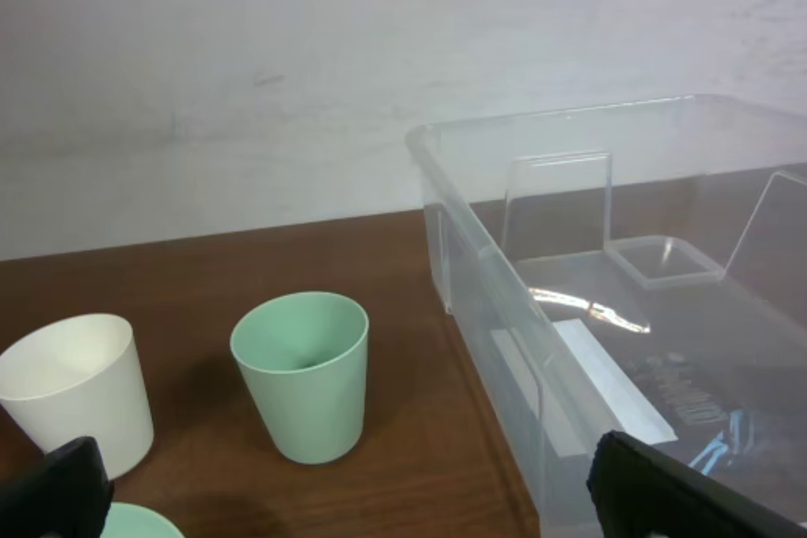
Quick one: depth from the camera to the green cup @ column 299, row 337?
33.0 cm.
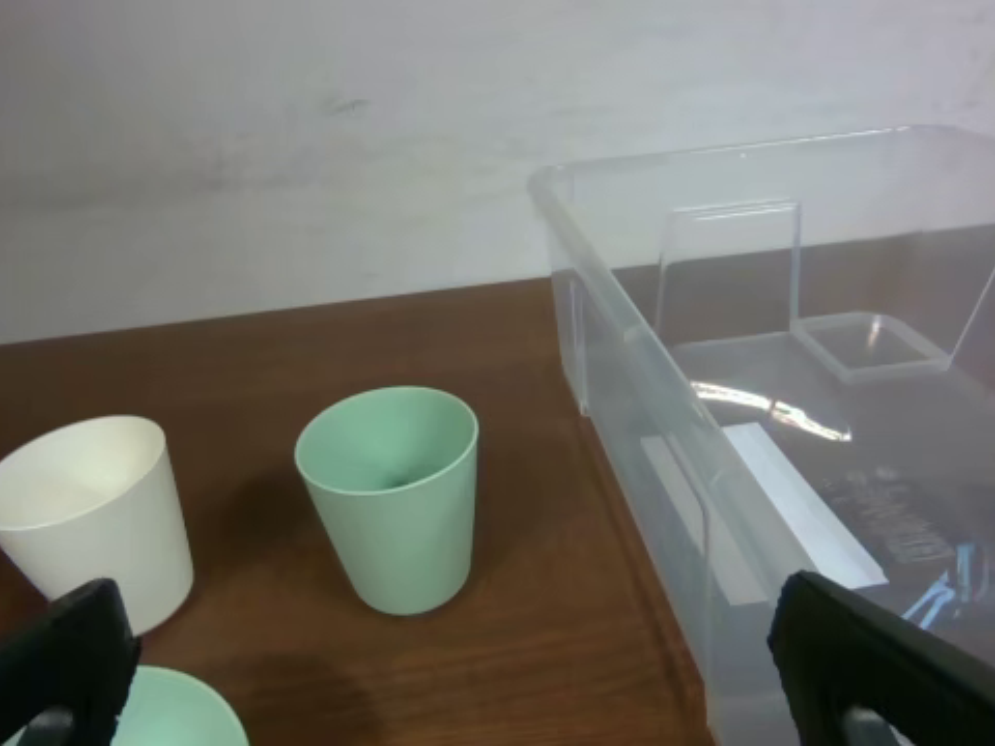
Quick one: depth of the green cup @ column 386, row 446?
33.0 cm.
